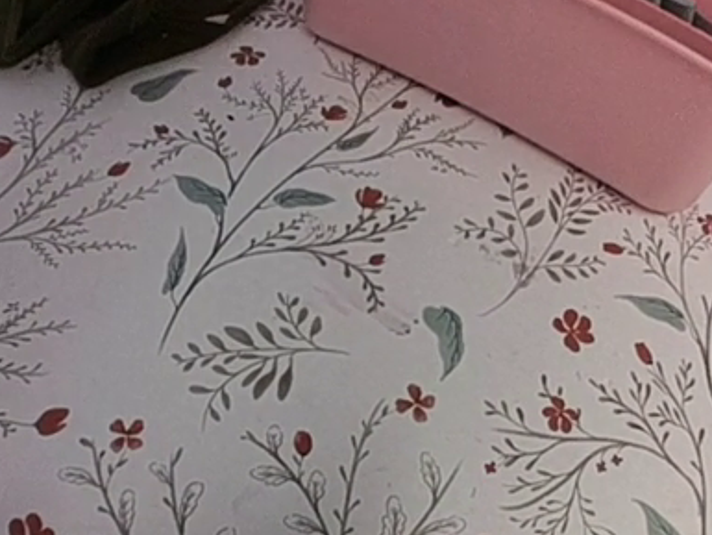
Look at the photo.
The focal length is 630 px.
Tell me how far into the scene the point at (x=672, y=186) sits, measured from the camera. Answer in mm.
243 millimeters

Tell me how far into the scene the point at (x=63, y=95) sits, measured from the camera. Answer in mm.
275 millimeters

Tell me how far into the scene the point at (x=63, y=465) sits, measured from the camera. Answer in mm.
175 millimeters

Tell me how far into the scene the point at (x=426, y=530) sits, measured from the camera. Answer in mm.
175 millimeters

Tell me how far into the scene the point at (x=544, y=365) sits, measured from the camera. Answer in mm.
211 millimeters

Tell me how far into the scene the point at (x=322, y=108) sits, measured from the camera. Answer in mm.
280 millimeters

